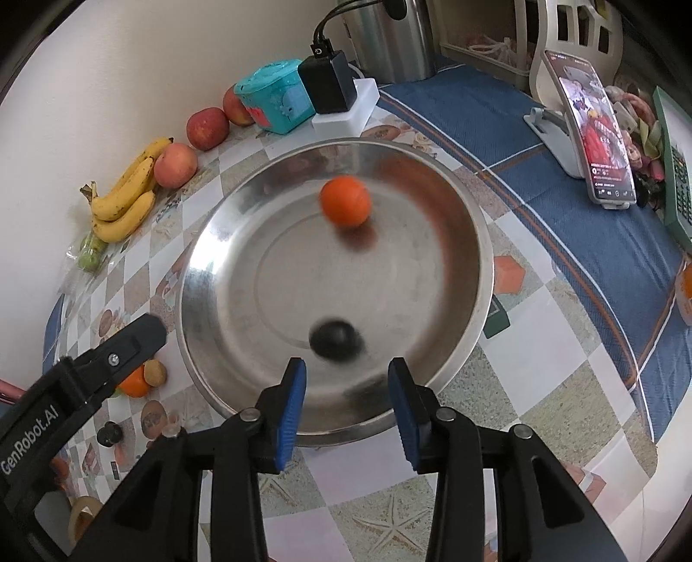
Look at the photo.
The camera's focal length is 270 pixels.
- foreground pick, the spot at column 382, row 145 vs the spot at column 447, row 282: the spot at column 447, row 282
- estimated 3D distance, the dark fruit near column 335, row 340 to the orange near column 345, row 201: 9.5 centimeters
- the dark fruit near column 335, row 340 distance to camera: 17.5 centimeters
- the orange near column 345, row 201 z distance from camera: 17.5 centimeters
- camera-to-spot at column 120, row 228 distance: 30.9 centimeters
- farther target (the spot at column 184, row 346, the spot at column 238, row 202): the spot at column 238, row 202
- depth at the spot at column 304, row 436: 12.5 centimeters
